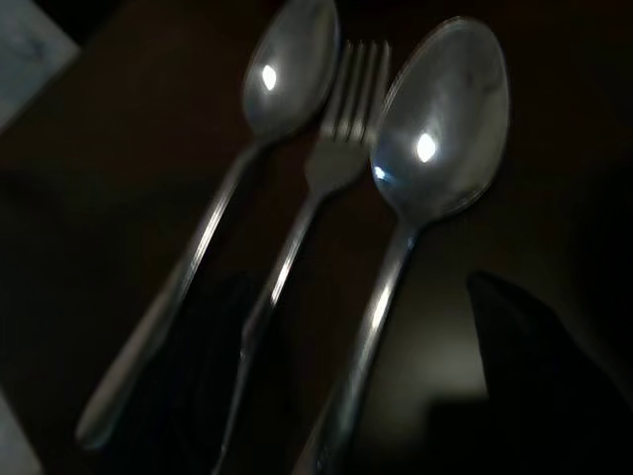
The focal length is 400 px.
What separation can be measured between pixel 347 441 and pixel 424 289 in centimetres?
4.6

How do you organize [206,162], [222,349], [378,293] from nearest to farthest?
[222,349] → [378,293] → [206,162]

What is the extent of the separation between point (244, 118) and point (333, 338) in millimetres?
99

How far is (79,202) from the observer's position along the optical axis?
193 millimetres

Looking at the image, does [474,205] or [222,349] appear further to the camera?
[474,205]

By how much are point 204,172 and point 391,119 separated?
7.9cm

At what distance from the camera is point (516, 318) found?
7.5 cm

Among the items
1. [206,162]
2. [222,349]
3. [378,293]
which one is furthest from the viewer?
[206,162]

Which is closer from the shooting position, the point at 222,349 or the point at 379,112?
the point at 222,349

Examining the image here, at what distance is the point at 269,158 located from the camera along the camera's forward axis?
15.4 cm

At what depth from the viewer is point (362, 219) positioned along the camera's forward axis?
129mm

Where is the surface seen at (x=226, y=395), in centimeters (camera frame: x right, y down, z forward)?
(-1.9, 3.4, 8.3)

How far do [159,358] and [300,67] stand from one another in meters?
0.125

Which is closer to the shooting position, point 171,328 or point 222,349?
point 222,349

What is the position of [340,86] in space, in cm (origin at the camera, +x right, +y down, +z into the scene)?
(0.9, -5.5, 15.1)

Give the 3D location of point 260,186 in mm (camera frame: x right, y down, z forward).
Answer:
(-21, -17, 149)

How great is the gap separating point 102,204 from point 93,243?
0.81 inches

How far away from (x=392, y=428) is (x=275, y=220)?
75 millimetres

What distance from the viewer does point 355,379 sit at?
0.109m

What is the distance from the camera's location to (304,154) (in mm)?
149

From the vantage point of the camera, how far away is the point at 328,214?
13.4 cm

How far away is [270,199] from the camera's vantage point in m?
0.145

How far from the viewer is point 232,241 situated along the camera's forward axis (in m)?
0.144
